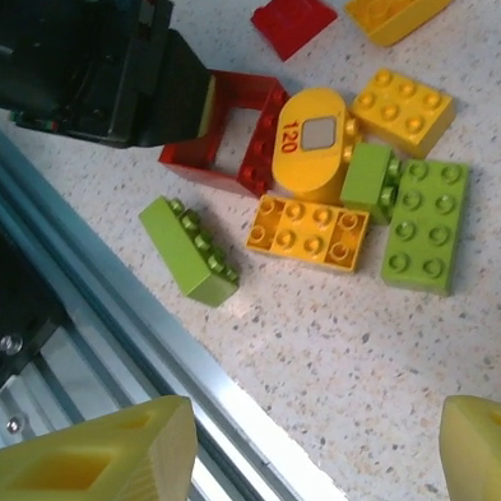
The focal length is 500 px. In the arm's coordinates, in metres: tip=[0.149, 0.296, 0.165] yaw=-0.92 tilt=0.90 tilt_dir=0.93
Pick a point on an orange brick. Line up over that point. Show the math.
Orange brick: at (307, 232)
Where the gripper would land: (429, 433)
Offset right in the image ≈ -0.050 m
Offset up in the image ≈ 0.098 m
Image right, in the arm's axes = (cos(yaw), sin(yaw)) = (cos(-0.92), sin(-0.92)) = (0.606, -0.796)
Image up, in the arm's axes = (-sin(yaw), cos(yaw)) = (0.796, 0.606)
Move = offset right × image right + offset up × image up = -0.050 × (0.606, -0.796) + 0.098 × (0.796, 0.606) = (0.048, 0.099) m
Goal = tip + move = (0.149, 0.296) + (0.048, 0.099) = (0.197, 0.395) m
Distance to move = √(0.048² + 0.099²) = 0.110 m
Lined up before the move (within 0.02 m)? 0.110 ≥ 0.02, so no
